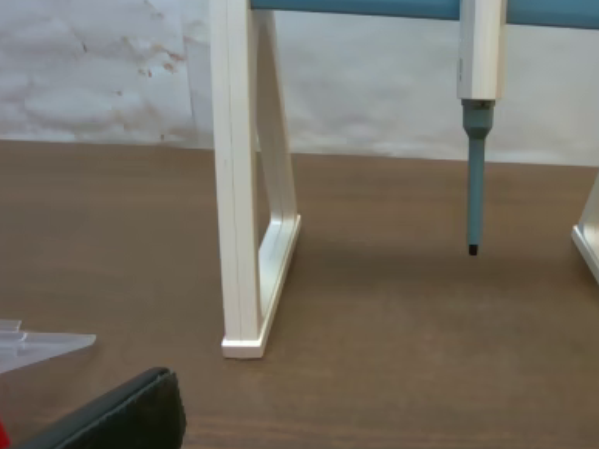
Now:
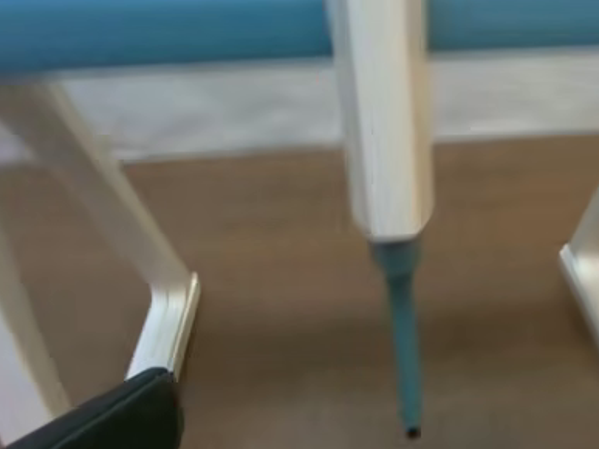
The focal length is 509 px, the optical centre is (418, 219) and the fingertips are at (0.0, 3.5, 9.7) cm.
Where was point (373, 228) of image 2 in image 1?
[471, 94]
